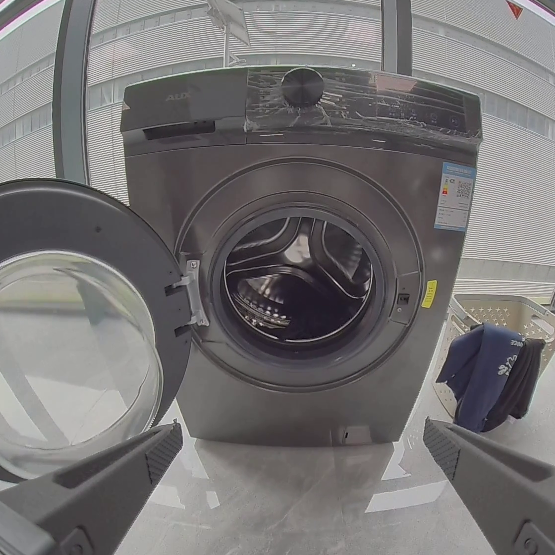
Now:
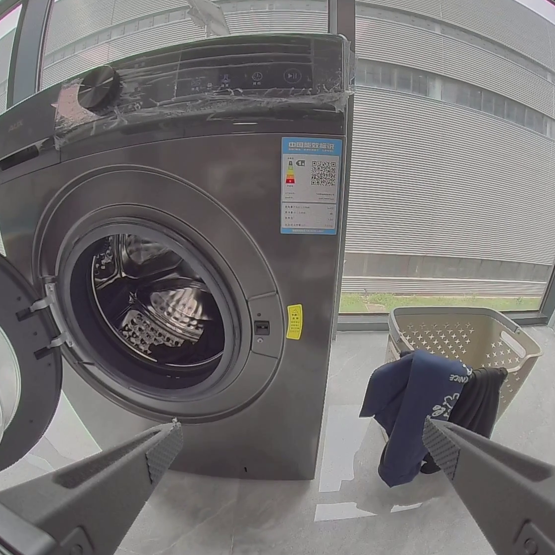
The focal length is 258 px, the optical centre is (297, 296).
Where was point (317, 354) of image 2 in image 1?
[438, 320]
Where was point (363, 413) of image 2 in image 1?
[439, 378]
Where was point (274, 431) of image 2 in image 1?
[386, 392]
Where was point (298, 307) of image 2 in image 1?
[434, 283]
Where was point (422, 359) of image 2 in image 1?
[490, 328]
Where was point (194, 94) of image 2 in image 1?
[391, 118]
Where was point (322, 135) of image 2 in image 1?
[465, 163]
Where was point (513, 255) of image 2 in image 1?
[529, 254]
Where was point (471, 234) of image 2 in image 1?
[495, 235]
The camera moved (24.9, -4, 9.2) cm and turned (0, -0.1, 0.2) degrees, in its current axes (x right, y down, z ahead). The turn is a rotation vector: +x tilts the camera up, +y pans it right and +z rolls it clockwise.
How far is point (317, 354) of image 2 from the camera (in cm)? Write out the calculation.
Same point in image 1: (438, 320)
Lens distortion: too large to triangulate
Estimated depth ≈ 37.9 cm
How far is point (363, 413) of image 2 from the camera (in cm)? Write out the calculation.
Same point in image 1: (439, 378)
Lens distortion: too large to triangulate
Estimated depth ≈ 55.9 cm
